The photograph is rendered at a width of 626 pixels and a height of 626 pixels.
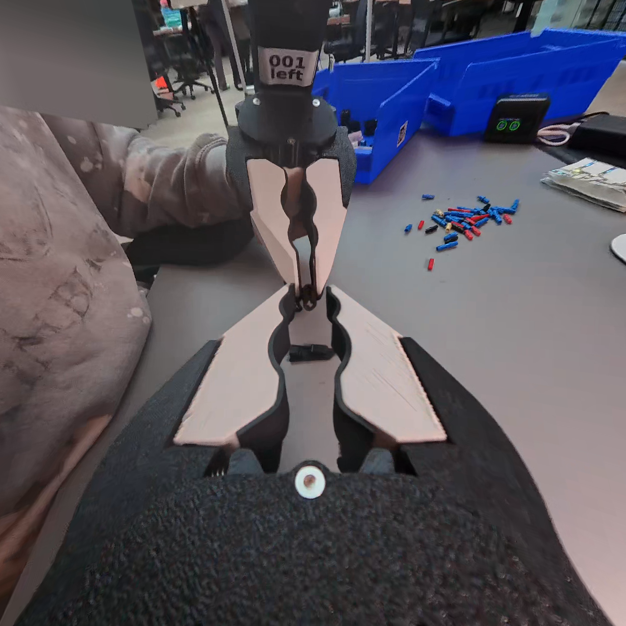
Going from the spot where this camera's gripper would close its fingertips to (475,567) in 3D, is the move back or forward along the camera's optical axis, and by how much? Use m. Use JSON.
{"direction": "back", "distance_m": 0.111}

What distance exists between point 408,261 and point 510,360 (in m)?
0.13

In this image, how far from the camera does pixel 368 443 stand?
69mm

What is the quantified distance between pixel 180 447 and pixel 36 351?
0.19 m

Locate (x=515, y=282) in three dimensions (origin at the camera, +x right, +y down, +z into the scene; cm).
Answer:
(19.4, -2.9, 25.2)

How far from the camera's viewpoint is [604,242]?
273mm

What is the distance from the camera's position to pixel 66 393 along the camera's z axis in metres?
0.18

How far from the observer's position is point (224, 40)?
7.239 ft

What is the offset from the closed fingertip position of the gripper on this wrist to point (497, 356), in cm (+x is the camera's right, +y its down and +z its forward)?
(14.4, 4.9, 5.3)

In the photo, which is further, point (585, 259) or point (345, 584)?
point (585, 259)

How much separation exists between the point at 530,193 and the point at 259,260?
0.36m

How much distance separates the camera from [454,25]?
259.8cm

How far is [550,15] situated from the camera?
3945 mm

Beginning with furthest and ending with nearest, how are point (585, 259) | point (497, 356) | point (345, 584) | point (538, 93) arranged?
point (538, 93) → point (585, 259) → point (497, 356) → point (345, 584)

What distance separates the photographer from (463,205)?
0.34 m

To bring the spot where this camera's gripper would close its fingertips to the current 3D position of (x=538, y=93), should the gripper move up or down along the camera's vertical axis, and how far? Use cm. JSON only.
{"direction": "up", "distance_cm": 36.5}

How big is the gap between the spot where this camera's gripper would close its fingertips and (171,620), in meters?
0.13

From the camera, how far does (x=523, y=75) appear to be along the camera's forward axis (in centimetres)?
43.1

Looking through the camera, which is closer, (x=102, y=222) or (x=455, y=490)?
(x=455, y=490)

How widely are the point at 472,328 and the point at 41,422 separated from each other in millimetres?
320

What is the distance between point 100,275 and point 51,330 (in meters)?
0.07

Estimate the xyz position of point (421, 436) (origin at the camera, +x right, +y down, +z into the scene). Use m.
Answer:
(0.026, 0.030, 0.064)

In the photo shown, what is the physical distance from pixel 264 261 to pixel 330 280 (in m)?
0.09

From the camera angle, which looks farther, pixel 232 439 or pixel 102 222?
pixel 102 222

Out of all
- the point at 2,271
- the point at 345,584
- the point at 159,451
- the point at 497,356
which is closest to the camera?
the point at 345,584

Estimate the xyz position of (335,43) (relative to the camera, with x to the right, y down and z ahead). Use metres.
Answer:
(0.260, -3.045, 2.971)

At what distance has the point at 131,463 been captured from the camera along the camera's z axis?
58mm
